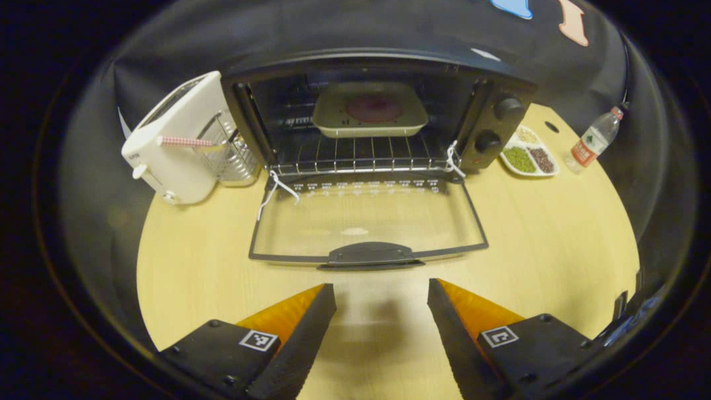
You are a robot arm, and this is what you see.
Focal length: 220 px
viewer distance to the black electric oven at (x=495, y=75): 0.145 m
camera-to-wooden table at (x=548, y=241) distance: 0.222 m
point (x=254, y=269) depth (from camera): 0.240 m
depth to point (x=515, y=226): 0.245 m
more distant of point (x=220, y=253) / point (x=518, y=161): point (x=518, y=161)
